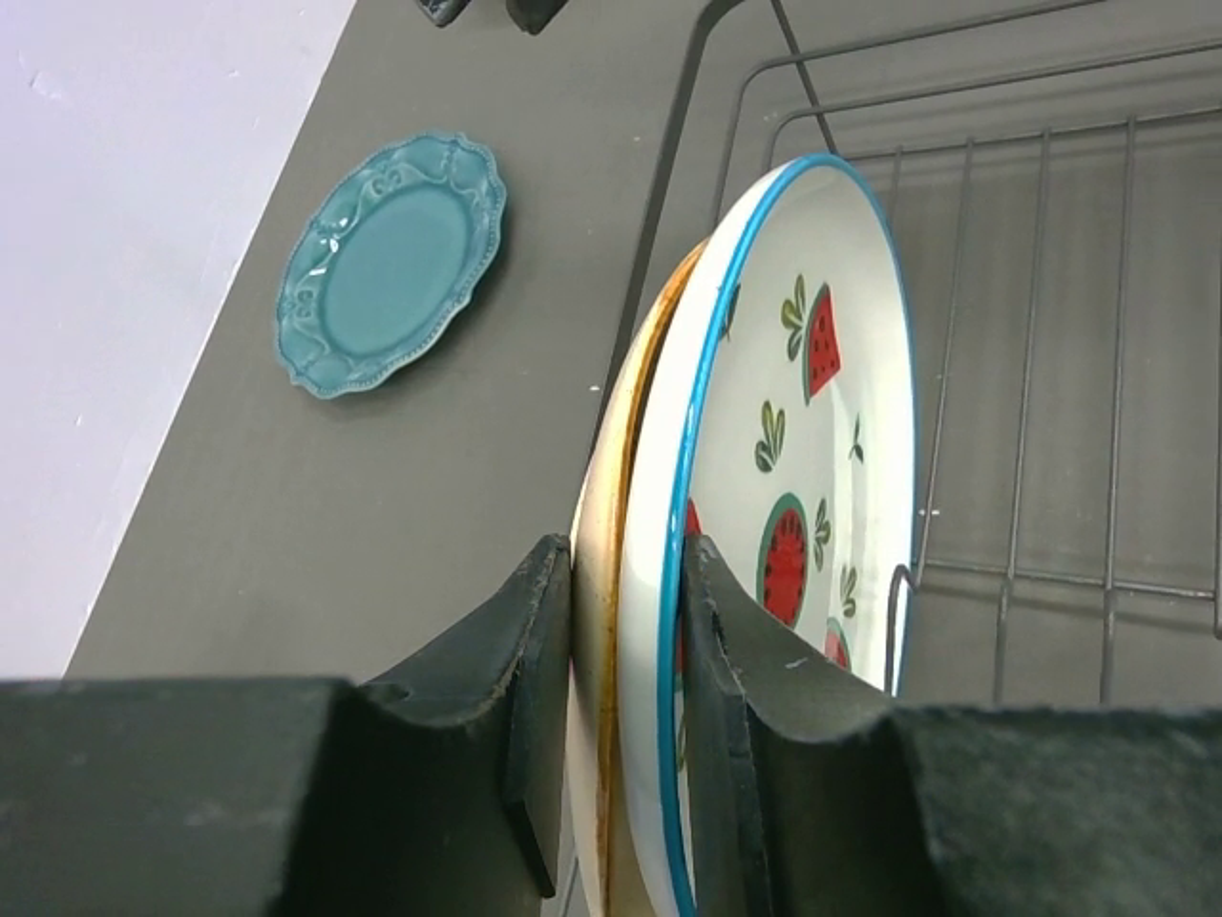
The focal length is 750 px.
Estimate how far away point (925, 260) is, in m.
0.345
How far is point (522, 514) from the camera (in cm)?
40.6
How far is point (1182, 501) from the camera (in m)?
0.267
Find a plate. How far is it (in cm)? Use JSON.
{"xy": [388, 262], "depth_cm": 52.6}
